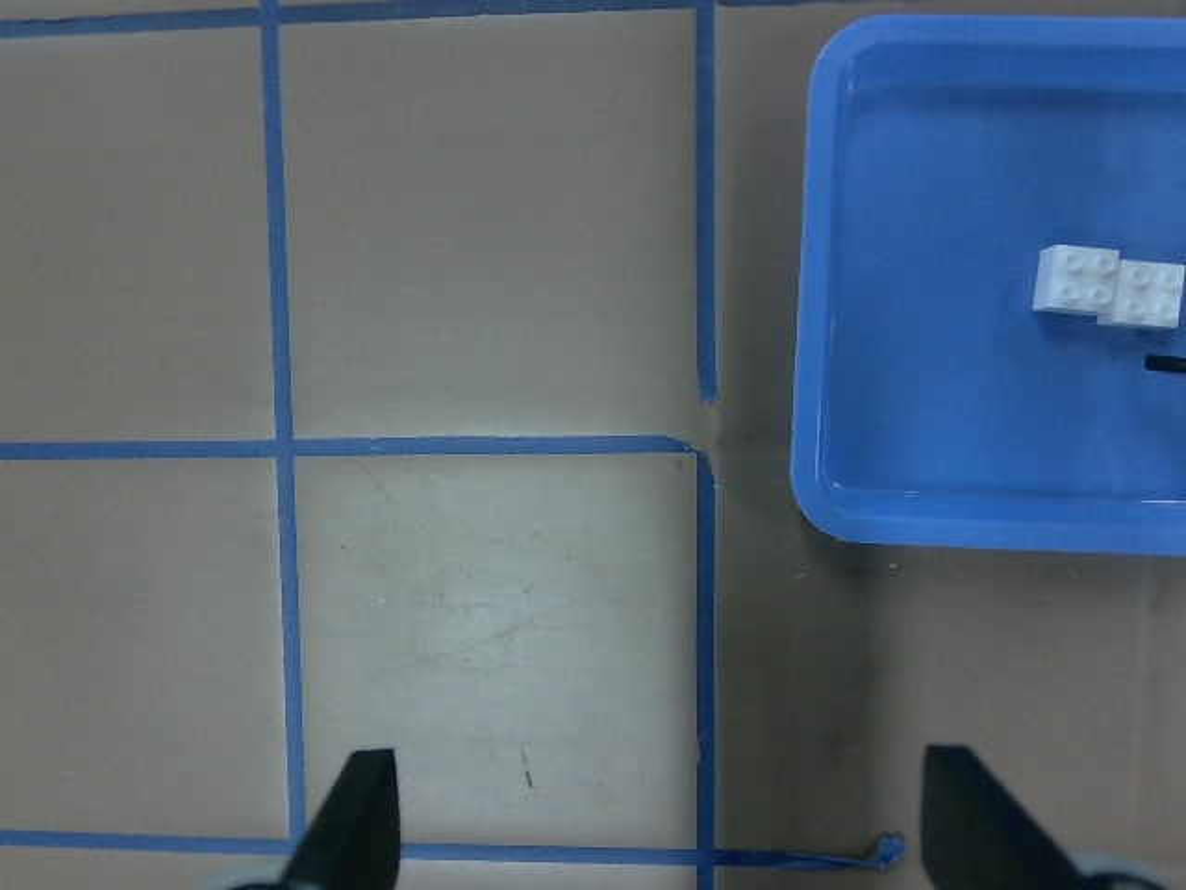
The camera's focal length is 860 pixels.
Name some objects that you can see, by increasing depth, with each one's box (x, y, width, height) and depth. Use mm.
1. white toy brick: [1099, 260, 87, 68], 439 mm
2. white toy brick: [1032, 245, 89, 70], 441 mm
3. blue plastic tray: [793, 17, 393, 537], 470 mm

